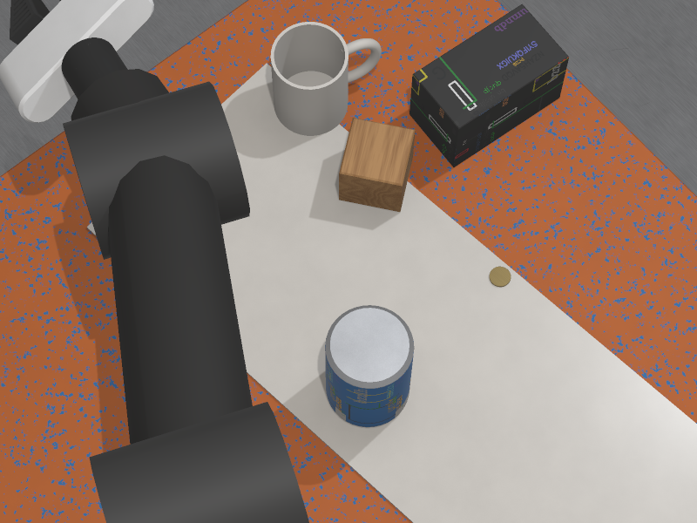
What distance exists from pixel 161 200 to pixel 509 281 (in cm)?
55.6

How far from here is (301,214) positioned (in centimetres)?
168.6

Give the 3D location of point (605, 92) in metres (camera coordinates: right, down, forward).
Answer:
(0.358, -0.235, 2.547)

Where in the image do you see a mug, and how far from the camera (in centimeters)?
[314,66], 173.3 centimeters

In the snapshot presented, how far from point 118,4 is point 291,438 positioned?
1.493ft

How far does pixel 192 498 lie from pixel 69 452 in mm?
634

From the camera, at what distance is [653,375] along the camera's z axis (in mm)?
1629

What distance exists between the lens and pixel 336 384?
153.5 centimetres

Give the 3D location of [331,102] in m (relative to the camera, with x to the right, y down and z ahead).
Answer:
(-0.016, -0.145, 1.671)

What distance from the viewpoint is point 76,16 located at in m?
1.345

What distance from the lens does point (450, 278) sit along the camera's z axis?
65.43 inches

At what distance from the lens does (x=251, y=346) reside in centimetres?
163.5

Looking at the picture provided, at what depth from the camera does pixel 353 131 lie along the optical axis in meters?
1.656

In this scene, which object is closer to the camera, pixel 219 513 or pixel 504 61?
pixel 219 513

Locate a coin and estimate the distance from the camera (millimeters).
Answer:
(500, 276), 1661 millimeters

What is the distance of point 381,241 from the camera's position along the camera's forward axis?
5.500 ft

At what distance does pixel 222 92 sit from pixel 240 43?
0.186 feet

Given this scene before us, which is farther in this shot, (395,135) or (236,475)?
(395,135)
